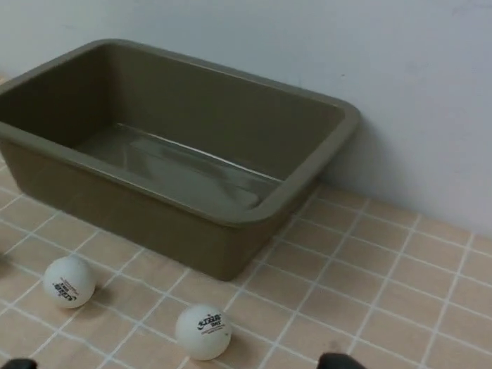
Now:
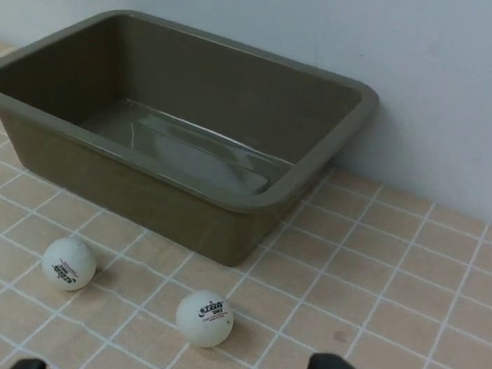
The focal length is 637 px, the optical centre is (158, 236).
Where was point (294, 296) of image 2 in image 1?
[289, 307]
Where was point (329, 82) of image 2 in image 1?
[315, 102]
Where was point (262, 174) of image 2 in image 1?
[253, 191]
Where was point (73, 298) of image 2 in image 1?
[74, 316]
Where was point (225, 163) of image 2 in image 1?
[217, 182]
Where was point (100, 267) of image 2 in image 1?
[99, 285]
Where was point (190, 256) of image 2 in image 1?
[186, 272]
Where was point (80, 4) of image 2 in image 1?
[71, 34]
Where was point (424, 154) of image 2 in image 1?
[408, 168]
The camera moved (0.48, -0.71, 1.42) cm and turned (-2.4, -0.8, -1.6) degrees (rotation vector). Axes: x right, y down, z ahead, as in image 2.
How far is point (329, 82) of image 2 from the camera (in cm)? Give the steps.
Match in image 1: (315, 102)
Lens distortion: small
Without the rotation = (315, 102) rotated by (2.4, 0.8, 1.6) degrees = (330, 78)
Shift in y = 78 - 82 = -4 px, too small to triangulate
Depth: about 56.8 cm
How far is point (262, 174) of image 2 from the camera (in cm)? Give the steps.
Match in image 1: (253, 191)
Lens distortion: small
Without the rotation = (253, 191) rotated by (2.4, 0.8, 1.6) degrees = (264, 167)
Shift in y = 167 - 174 = -7 px, too small to triangulate
Depth: about 60.9 cm
